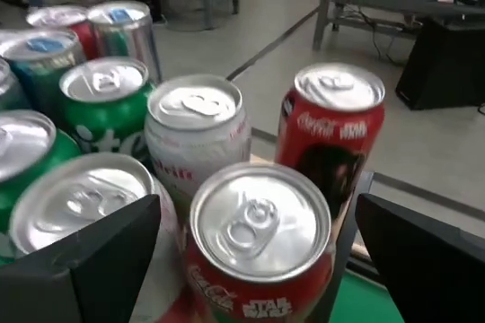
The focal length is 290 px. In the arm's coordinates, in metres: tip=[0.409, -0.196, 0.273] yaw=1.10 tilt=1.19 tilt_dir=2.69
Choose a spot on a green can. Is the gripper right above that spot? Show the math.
Green can: at (10, 146)
Going straight down, the gripper lands at: (265, 213)
Error right in the picture ≈ -0.118 m
Error up in the picture ≈ 0.038 m
Picture right, in the arm's axes = (cos(yaw), sin(yaw)) = (cos(1.10), sin(1.10)) = (0.454, 0.891)
Picture up, in the arm's axes = (-sin(yaw), cos(yaw)) = (-0.891, 0.454)
Move = error right · picture right + error up · picture up = -0.118 · (0.454, 0.891) + 0.038 · (-0.891, 0.454) = (-0.087, -0.088) m
New position = tip + move = (0.409, -0.196) + (-0.087, -0.088) = (0.322, -0.284) m
Distance to move = √((-0.087)² + (-0.088)²) = 0.124 m
Lined up (within 0.02 m)? 0.124 ≥ 0.02, so no
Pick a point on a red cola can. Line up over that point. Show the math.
Red cola can: at (331, 110)
Going straight down, the gripper lands at: (265, 213)
Error right in the picture ≈ 0.043 m
Error up in the picture ≈ 0.072 m
Picture right, in the arm's axes = (cos(yaw), sin(yaw)) = (cos(1.10), sin(1.10)) = (0.454, 0.891)
Picture up, in the arm's axes = (-sin(yaw), cos(yaw)) = (-0.891, 0.454)
Move = error right · picture right + error up · picture up = 0.043 · (0.454, 0.891) + 0.072 · (-0.891, 0.454) = (-0.045, 0.071) m
New position = tip + move = (0.409, -0.196) + (-0.045, 0.071) = (0.364, -0.125) m
Distance to move = √((-0.045)² + 0.071²) = 0.084 m
Lined up already (within 0.02 m)? 0.084 ≥ 0.02, so no
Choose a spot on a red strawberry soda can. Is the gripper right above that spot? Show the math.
Red strawberry soda can: at (60, 16)
Going straight down, the gripper lands at: (265, 213)
Error right in the picture ≈ -0.172 m
Error up in the picture ≈ 0.217 m
Picture right, in the arm's axes = (cos(yaw), sin(yaw)) = (cos(1.10), sin(1.10)) = (0.454, 0.891)
Picture up, in the arm's axes = (-sin(yaw), cos(yaw)) = (-0.891, 0.454)
Move = error right · picture right + error up · picture up = -0.172 · (0.454, 0.891) + 0.217 · (-0.891, 0.454) = (-0.271, -0.055) m
New position = tip + move = (0.409, -0.196) + (-0.271, -0.055) = (0.138, -0.251) m
Distance to move = √((-0.271)² + (-0.055)²) = 0.277 m
Lined up (within 0.02 m)? 0.277 ≥ 0.02, so no
